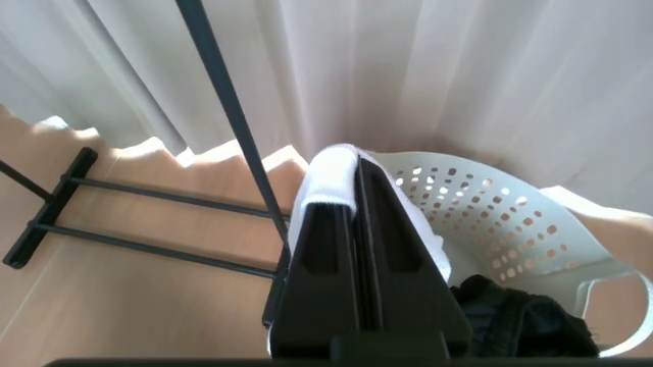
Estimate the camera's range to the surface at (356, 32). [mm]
Maybe 659 mm.
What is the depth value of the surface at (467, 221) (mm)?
I'd say 791 mm.
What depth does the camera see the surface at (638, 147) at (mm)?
Approximately 676 mm.
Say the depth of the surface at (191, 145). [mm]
Close to 1016 mm.
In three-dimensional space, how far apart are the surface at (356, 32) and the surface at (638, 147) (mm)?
Somewhere around 620 mm.
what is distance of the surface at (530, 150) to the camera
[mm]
It's about 753 mm away.
